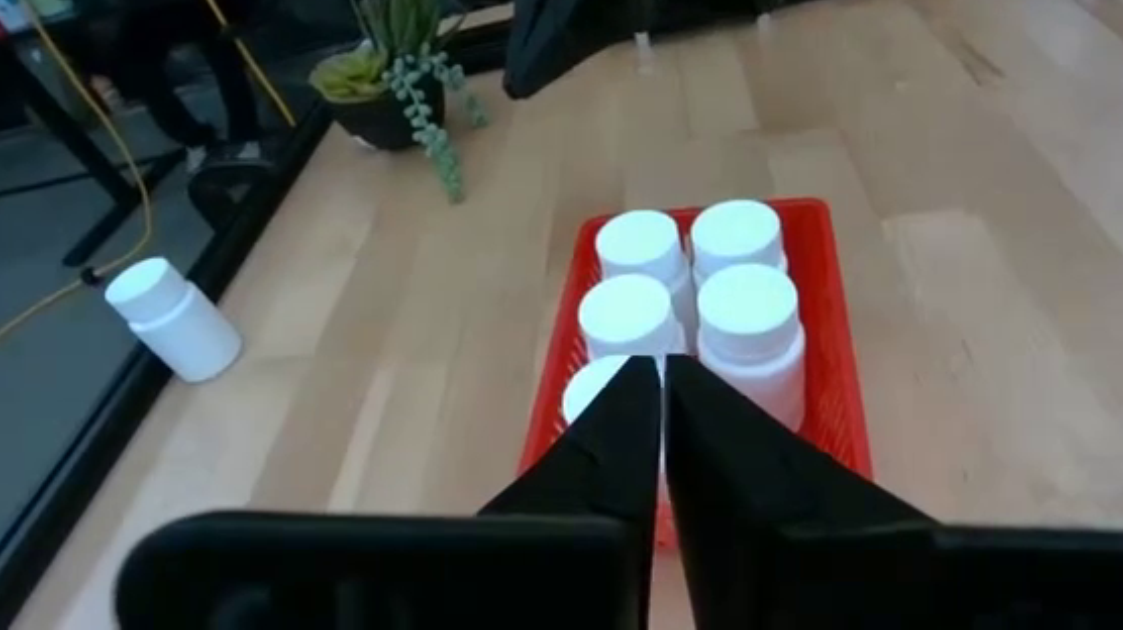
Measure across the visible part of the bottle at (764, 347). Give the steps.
Real size: about 3.9 cm
Edge pixels: (697, 347), (804, 347)
Size in pixels = 804 - 697 = 107 px
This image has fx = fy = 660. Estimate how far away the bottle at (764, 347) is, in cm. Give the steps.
Distance from the camera = focal length * real size / size in pixels = 660 * 3.9 / 107 = 24.1 cm
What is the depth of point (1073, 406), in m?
0.257
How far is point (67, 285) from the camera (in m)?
2.252
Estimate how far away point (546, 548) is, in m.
0.035
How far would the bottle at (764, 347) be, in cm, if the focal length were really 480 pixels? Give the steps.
Distance from the camera = focal length * real size / size in pixels = 480 * 3.9 / 107 = 17.5 cm
